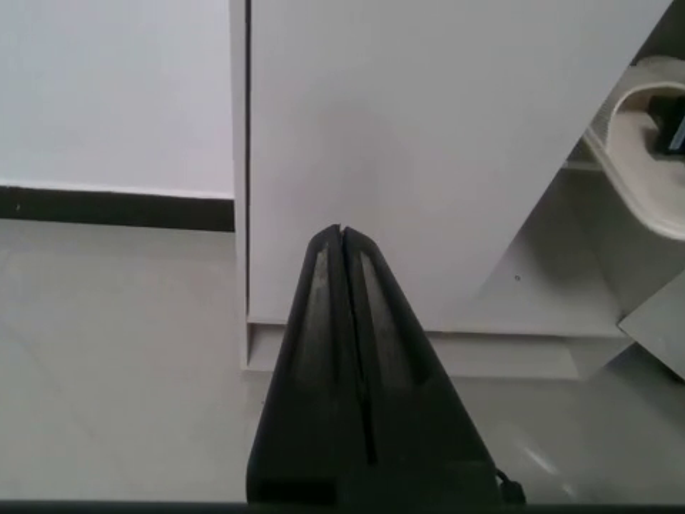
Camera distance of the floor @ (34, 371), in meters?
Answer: 0.630
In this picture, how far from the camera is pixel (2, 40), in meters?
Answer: 0.571
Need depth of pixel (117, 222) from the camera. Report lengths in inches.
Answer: 31.4
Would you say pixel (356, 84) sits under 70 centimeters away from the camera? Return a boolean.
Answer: True
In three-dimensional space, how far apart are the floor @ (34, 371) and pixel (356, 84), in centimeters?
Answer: 61.5
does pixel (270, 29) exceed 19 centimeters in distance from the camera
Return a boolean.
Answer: True
